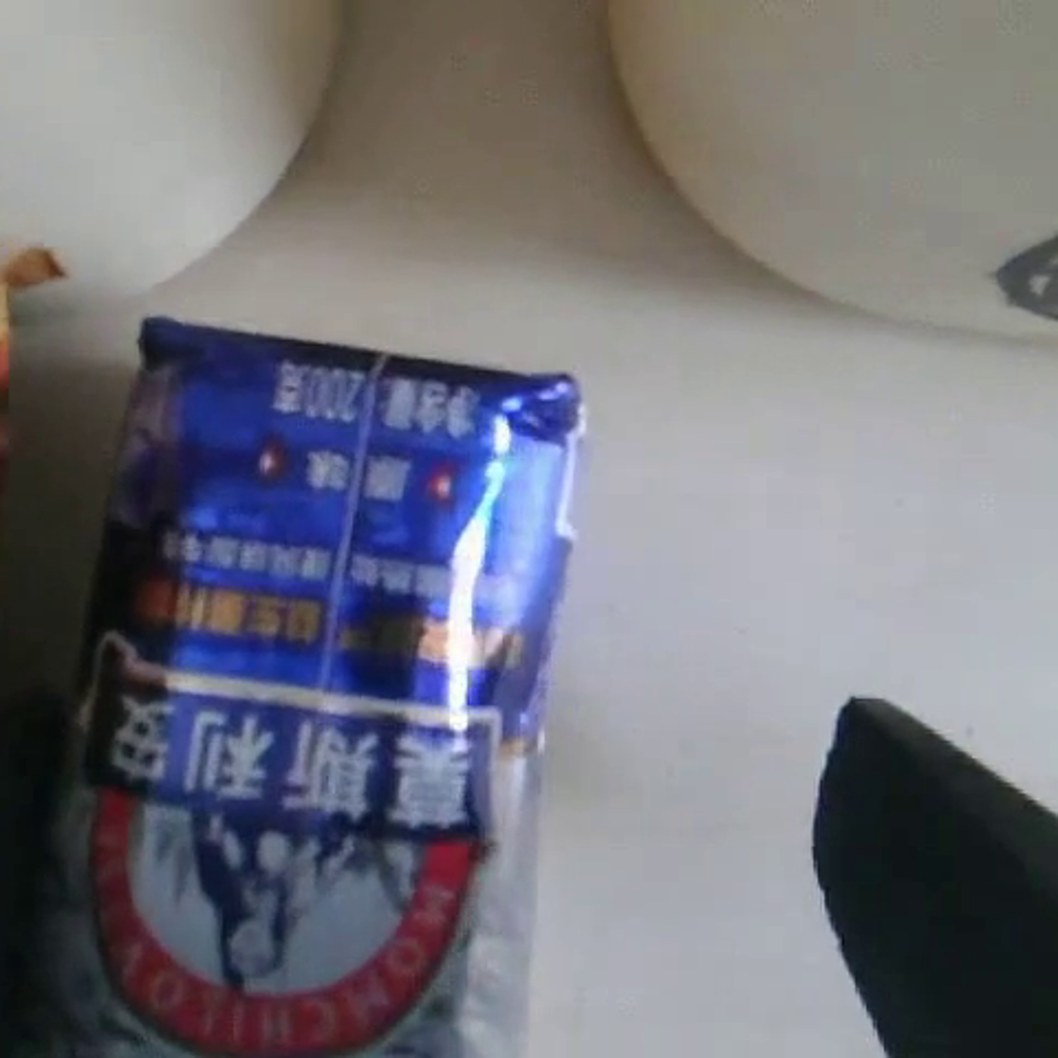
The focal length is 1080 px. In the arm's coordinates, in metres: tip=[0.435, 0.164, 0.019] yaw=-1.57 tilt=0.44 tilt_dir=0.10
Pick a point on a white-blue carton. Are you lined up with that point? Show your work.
White-blue carton: at (325, 574)
Going straight down, the gripper lands at: (456, 770)
Offset right in the image ≈ -0.011 m
Offset up in the image ≈ 0.021 m
Image right, in the arm's axes = (cos(yaw), sin(yaw)) = (cos(-1.57), sin(-1.57)) = (0.001, -1.000)
Image up, in the arm's axes = (-sin(yaw), cos(yaw)) = (1.000, 0.001)
Move = offset right · image right + offset up · image up = -0.011 · (0.001, -1.000) + 0.021 · (1.000, 0.001) = (0.021, 0.011) m
Target = tip + move = (0.435, 0.164) + (0.021, 0.011) = (0.456, 0.175) m
Length of the move = √(0.021² + 0.011²) = 0.024 m
Lined up (within 0.02 m)? 0.024 ≥ 0.02, so no
